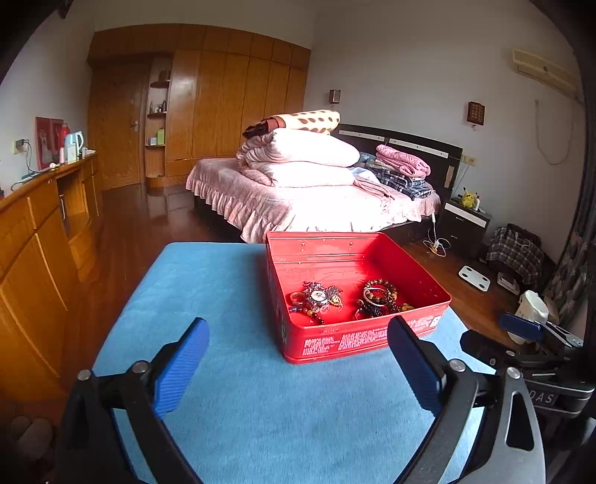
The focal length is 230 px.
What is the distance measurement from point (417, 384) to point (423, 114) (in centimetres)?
291.5

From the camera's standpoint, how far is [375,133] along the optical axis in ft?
8.369

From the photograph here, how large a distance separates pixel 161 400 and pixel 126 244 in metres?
1.867

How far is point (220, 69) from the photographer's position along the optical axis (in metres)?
2.366

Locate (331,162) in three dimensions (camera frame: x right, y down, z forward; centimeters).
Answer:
(20.4, -55.0, 129.4)

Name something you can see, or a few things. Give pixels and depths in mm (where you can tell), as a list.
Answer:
- nightstand (466, 223): 1674 mm
- wooden sideboard (34, 242)
- wardrobe (224, 101): 2686 mm
- red tin box (346, 341): 247 mm
- metal ring (380, 296)
- blue-topped table (231, 290): 355 mm

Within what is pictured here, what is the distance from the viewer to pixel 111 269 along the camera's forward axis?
1.111 metres

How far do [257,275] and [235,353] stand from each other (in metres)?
0.169

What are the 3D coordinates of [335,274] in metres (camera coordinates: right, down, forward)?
(0.071, 0.040, 0.429)

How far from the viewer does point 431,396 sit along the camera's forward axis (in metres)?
0.061

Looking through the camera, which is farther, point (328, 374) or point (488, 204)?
point (488, 204)

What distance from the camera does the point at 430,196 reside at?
72.22 inches

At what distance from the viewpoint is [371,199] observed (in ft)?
4.341

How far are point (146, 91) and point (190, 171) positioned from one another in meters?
1.598

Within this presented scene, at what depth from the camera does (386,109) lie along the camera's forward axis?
2349 mm

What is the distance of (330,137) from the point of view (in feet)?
4.084

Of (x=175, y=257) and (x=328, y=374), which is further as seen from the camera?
(x=175, y=257)
